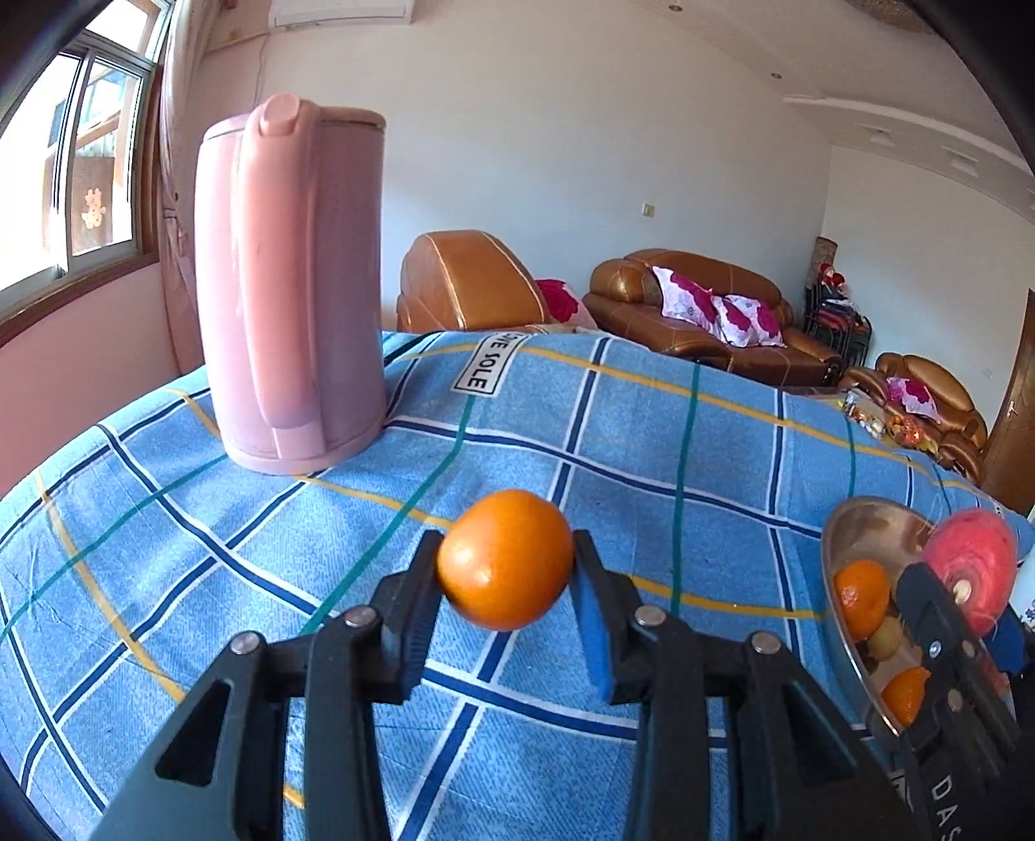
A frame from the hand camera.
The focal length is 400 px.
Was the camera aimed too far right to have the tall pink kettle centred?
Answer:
yes
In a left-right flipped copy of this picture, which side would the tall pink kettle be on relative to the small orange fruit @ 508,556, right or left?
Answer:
right
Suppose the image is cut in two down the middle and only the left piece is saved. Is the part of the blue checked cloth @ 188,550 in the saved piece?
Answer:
yes
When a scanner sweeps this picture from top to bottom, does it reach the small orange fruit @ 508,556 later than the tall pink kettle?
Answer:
yes
